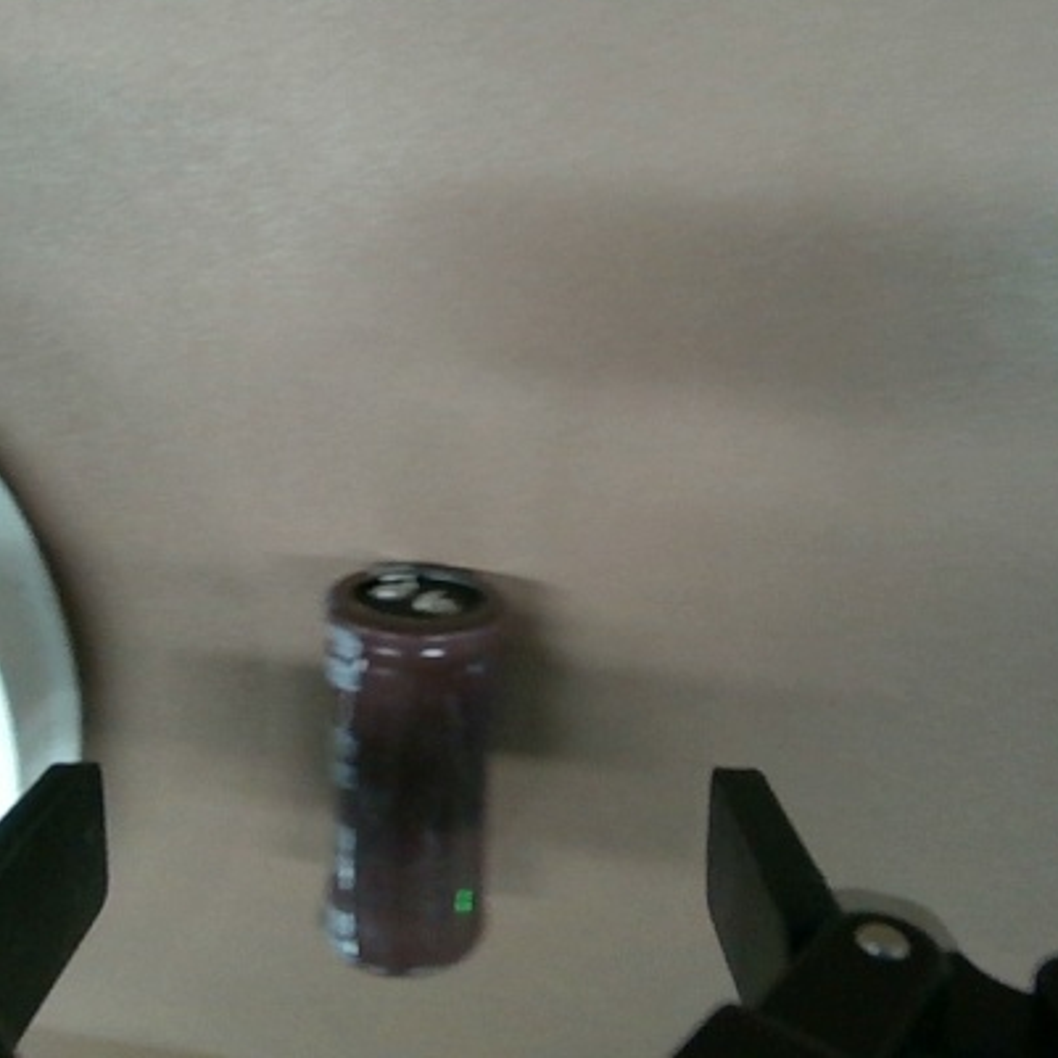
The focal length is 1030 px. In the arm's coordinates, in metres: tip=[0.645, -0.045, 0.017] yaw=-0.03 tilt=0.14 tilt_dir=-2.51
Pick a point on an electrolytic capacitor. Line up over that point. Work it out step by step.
Electrolytic capacitor: at (404, 771)
Spot straight below the gripper: (406, 822)
Offset right in the picture ≈ 0.000 m
Offset up in the picture ≈ 0.011 m
Picture right, in the arm's axes = (cos(yaw), sin(yaw)) = (cos(-0.03), sin(-0.03)) = (1.000, -0.030)
Picture up, in the arm's axes = (-sin(yaw), cos(yaw)) = (0.030, 1.000)
Move = offset right × picture right + offset up × picture up = 0.000 × (1.000, -0.030) + 0.011 × (0.030, 1.000) = (0.000, 0.011) m
Goal = tip + move = (0.645, -0.045) + (0.000, 0.011) = (0.645, -0.034) m
Length of the move = √(0.000² + 0.011²) = 0.011 m
Already lined up (within 0.02 m)? 0.011 < 0.02, so yes
